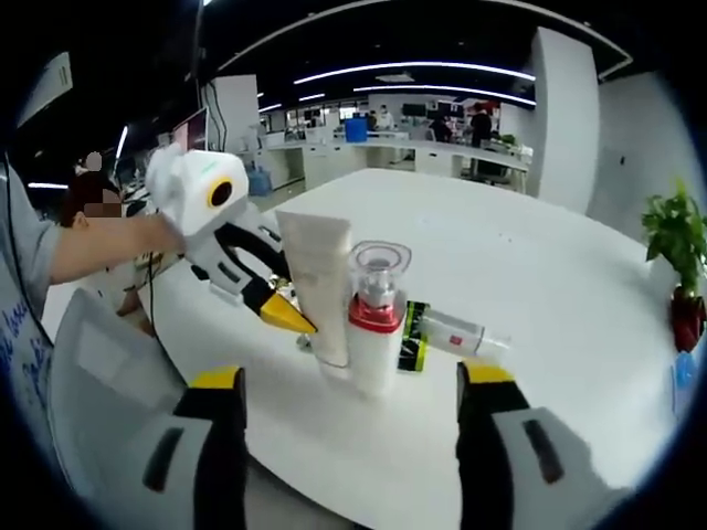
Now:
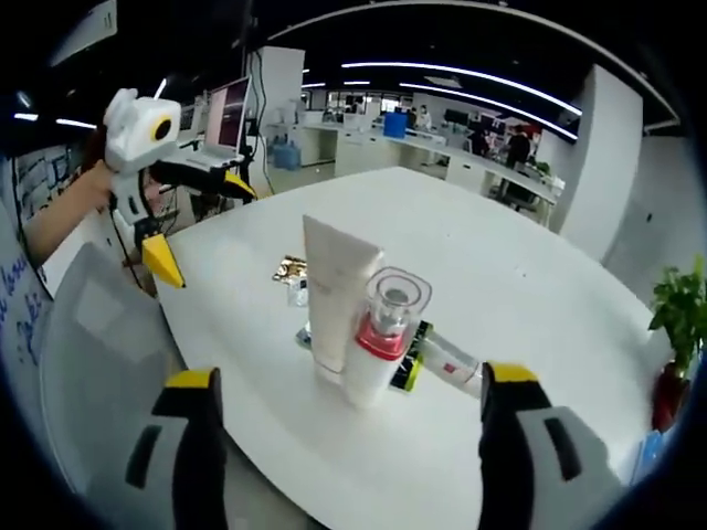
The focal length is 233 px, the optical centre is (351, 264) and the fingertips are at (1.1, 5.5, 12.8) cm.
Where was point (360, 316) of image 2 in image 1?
[350, 297]
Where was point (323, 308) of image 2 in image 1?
[313, 301]
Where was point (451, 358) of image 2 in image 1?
[455, 330]
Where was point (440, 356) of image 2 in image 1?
[443, 330]
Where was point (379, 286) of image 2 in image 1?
[359, 258]
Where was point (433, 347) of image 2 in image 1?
[434, 323]
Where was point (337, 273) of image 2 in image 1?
[318, 258]
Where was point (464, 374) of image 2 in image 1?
[472, 343]
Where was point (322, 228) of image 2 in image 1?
[293, 216]
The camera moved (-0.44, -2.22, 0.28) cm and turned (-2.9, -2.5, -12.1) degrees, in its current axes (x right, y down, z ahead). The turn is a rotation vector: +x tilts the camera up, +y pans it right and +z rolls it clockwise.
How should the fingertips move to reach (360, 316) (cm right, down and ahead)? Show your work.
In image 1: (350, 297)
Lens distortion: small
Without the rotation = (350, 297) rotated by (2.9, 2.5, 12.1) degrees = (354, 285)
Shift in y = 285 - 316 = -31 px
Pixels from centre = 285 - 264 = 21 px
Depth = (focal length * move down - pixels from centre * move ahead) / shift = (233 * (-2.22) - 21 * 0.28) / (-31) = (-517.26 - 5.88) / (-31) = -523.14 / (-31) = 16.9 cm
Right of the camera = (x - centre x) * depth / focal length = (360 - 351) * 16.9 / 233 = 0.7 cm
Down from the camera = (y - centre y) * depth / focal length = (316 - 264) * 16.9 / 233 = 3.8 cm
From the fingertips = (right, down, depth) - fingertips = (0.7, 3.8, 16.9) - (1.1, 5.5, 12.8) = (-0.4, -1.7, 4.1) cm
Between the fingers? no
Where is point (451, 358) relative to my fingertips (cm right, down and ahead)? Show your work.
In image 1: (455, 330)
Lens distortion: too large to triangulate
Depth by eye ≈ 24.9 cm
Right of the camera ≈ 12.2 cm
Down from the camera ≈ 11.5 cm
From the fingertips = (right, down, depth) - fingertips = (12.2, 11.5, 24.9) - (1.1, 5.5, 12.8) = (11.1, 6.0, 12.1) cm
Between the fingers? no
